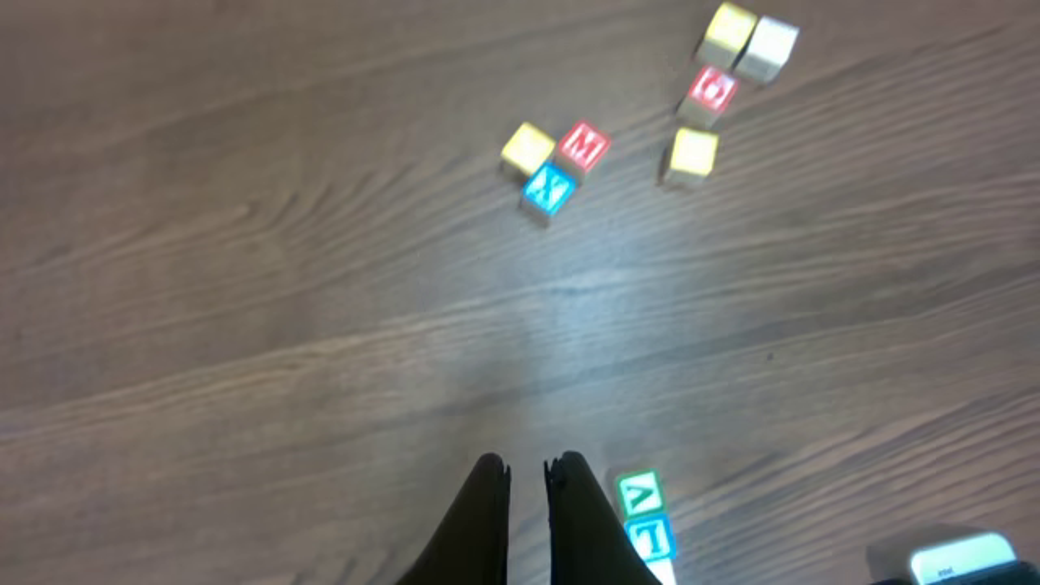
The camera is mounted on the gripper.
- Estimate the green block @ column 641, row 494's real width, not how big it looks in the image. Round it.
- 1 in
- For the blue block @ column 550, row 187, is its width over 2.8 in? (yes/no)
- no
- how wide is the yellow block @ column 528, row 148, more than 3 in? (yes/no)
- no
